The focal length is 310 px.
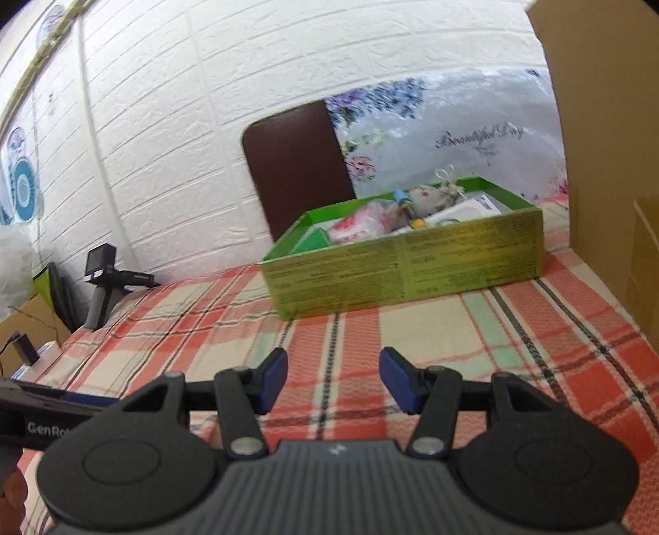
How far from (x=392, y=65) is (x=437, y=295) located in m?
0.41

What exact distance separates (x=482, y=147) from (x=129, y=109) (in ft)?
2.31

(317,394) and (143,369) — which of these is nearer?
(317,394)

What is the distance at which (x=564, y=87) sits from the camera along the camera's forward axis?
0.597ft

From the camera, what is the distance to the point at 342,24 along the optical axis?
0.39 metres

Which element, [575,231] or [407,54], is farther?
[407,54]

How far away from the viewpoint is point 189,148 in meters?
0.50

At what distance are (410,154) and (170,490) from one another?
0.51 metres

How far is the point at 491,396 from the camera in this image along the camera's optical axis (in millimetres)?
78

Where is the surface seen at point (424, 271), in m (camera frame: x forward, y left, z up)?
(0.268, -0.078, 0.011)

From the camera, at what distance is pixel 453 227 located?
24.4 cm

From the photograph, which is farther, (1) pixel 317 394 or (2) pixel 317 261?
(2) pixel 317 261

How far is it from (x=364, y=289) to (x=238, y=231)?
373 mm

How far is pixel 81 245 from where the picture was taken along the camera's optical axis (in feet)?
2.01

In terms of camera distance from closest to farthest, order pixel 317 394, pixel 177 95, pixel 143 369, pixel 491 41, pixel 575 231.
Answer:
pixel 317 394
pixel 575 231
pixel 143 369
pixel 491 41
pixel 177 95

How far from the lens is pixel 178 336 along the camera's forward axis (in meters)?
0.35

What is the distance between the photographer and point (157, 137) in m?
0.49

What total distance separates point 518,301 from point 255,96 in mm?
513

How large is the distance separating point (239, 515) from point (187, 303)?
1.544ft

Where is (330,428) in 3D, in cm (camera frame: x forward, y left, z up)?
(17.6, 0.4, -8.9)

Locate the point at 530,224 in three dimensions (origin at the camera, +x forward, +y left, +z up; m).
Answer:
(0.230, -0.171, 0.053)

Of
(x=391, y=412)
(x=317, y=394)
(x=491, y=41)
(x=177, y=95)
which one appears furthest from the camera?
(x=177, y=95)

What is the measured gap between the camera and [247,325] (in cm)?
32.8
